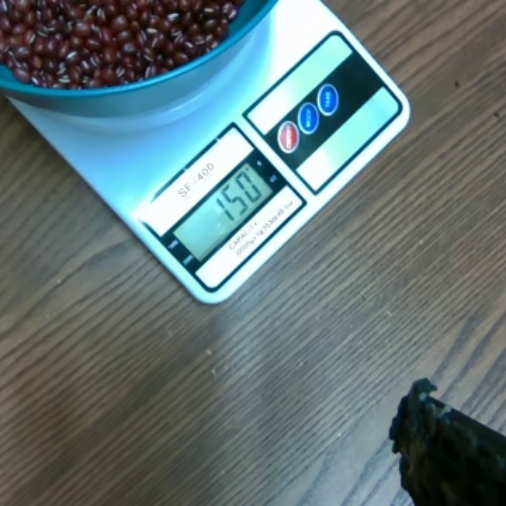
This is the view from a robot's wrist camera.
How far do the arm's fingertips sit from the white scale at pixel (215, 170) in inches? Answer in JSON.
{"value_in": 6.0}
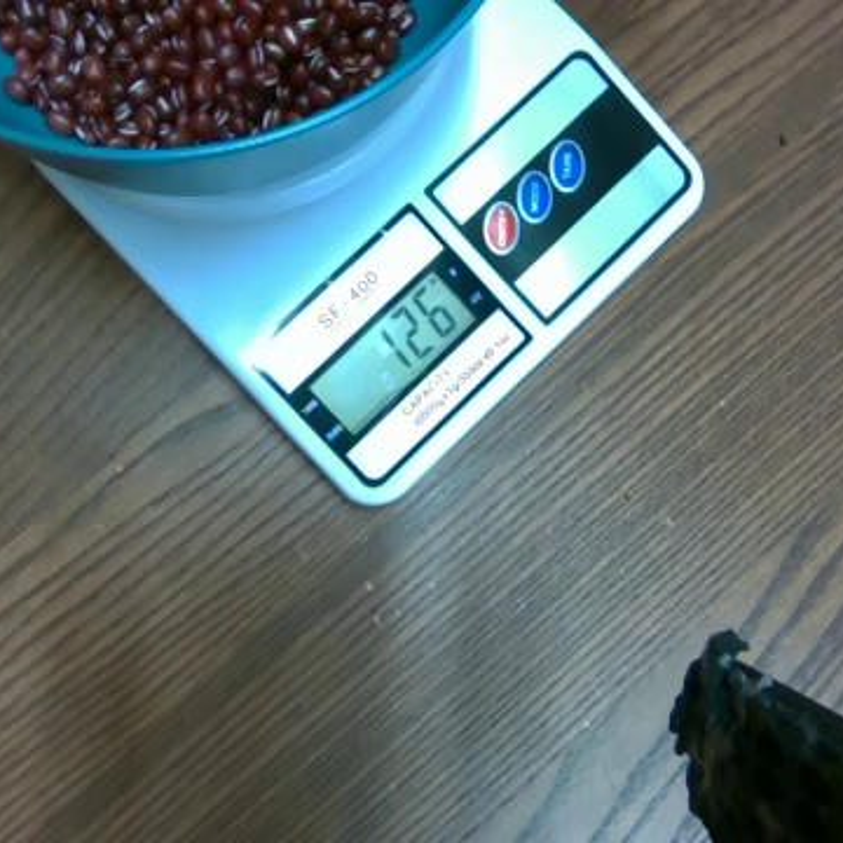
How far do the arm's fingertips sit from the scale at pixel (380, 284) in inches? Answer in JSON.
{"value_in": 6.0}
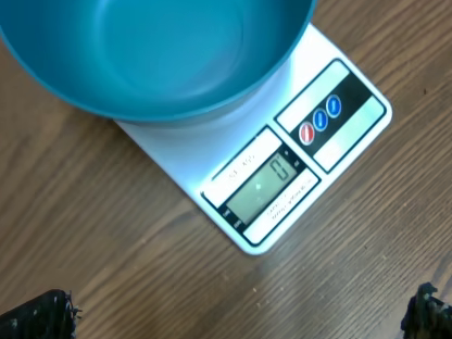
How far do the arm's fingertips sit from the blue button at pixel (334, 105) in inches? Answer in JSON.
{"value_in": 7.6}
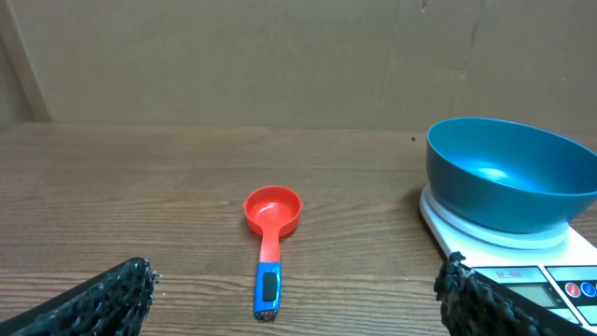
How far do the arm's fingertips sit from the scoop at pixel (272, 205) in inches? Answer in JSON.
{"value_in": 10.5}
